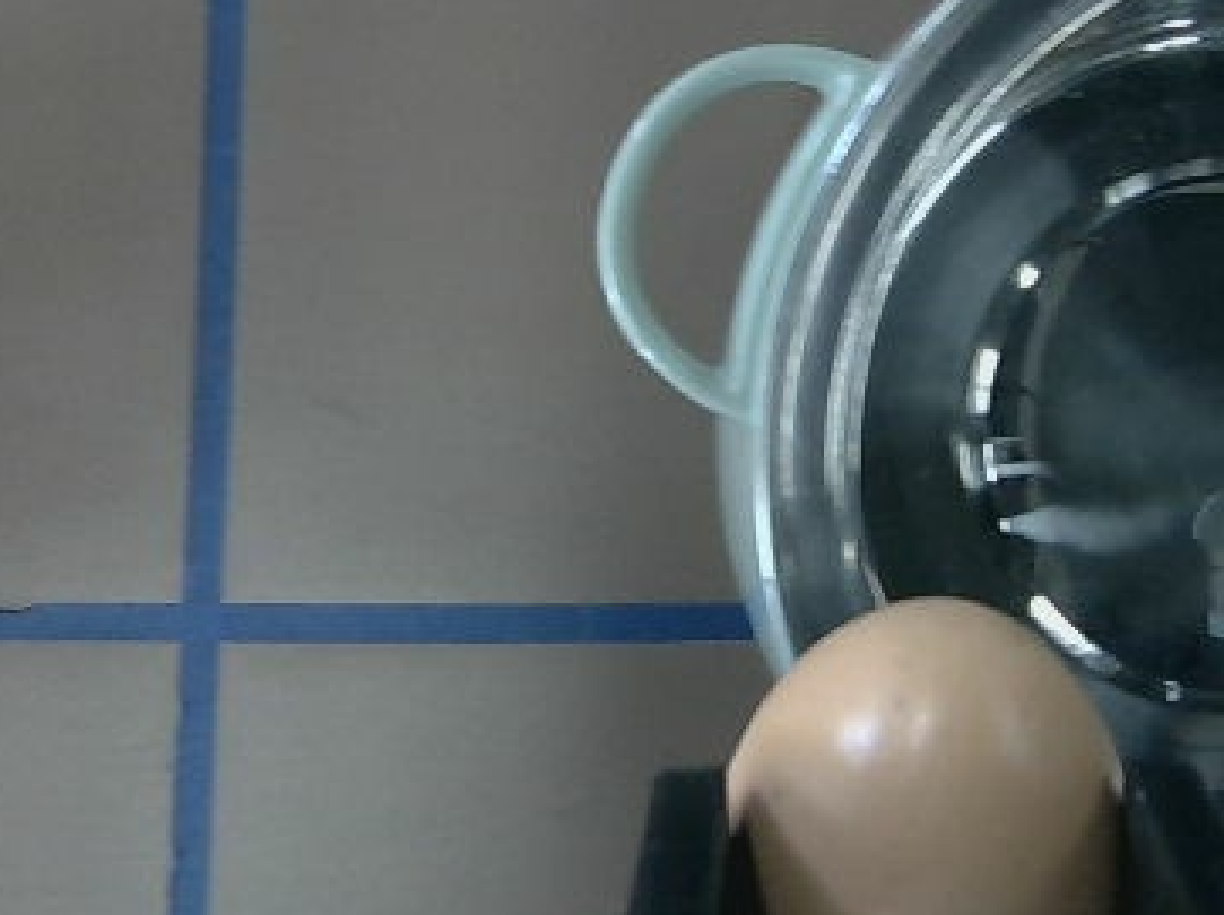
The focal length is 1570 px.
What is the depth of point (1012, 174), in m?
0.37
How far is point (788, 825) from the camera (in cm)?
15.0
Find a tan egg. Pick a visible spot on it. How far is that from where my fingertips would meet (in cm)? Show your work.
Where the fingertips would meet: pixel (920, 863), depth ≈ 16.0 cm
Tan egg: pixel (920, 777), depth ≈ 14.8 cm
Ahead = object depth - fingertip depth = 14.8 - 16.0 = -1.2 cm
Right of the fingertips ≈ -0.1 cm
Down from the fingertips ≈ -1.3 cm
Distance = √(ahead² + right² + down²) = √((-1.2)² + (-0.1)² + (-1.3)²) = 1.8 cm
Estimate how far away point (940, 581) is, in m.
0.37
